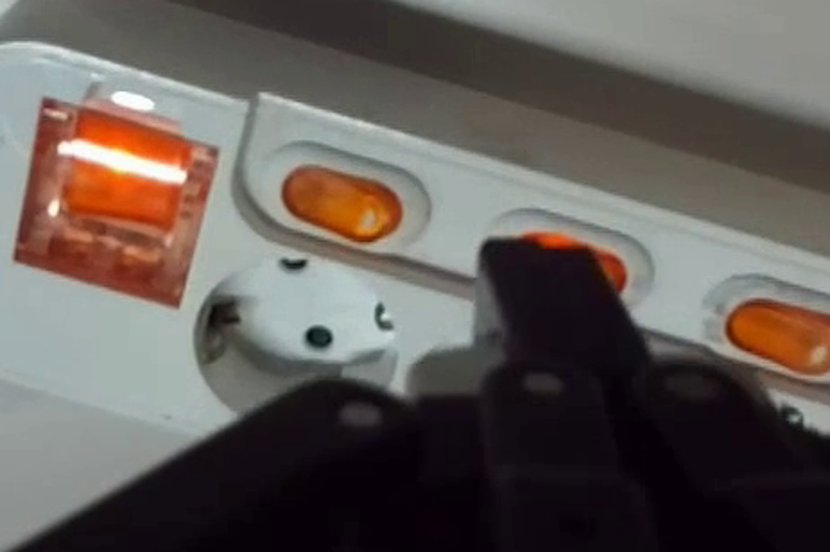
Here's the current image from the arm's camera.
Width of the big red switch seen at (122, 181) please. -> For the big red switch seen at (122, 181), the width is 32mm.
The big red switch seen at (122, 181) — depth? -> From the viewpoint of this photo, the big red switch seen at (122, 181) is 239mm away.
